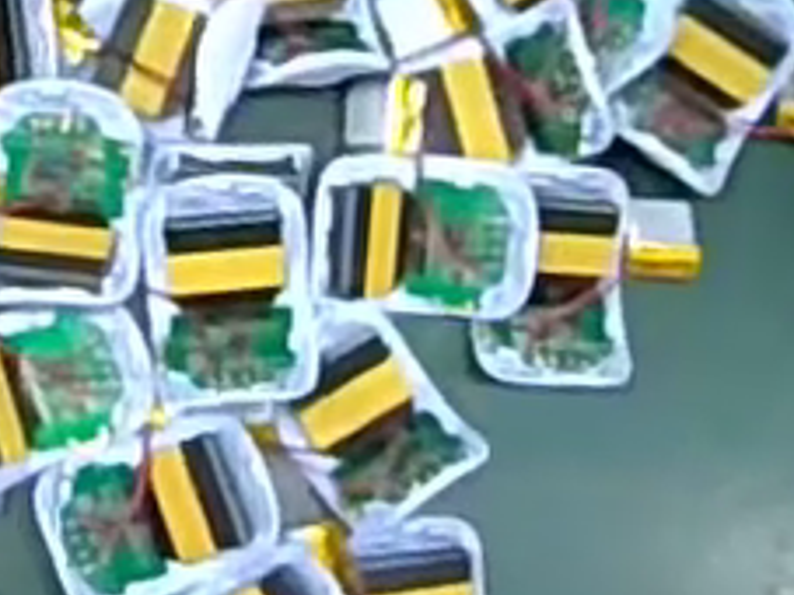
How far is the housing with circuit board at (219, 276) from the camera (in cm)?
38.9
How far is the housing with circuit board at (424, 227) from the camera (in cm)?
39.5
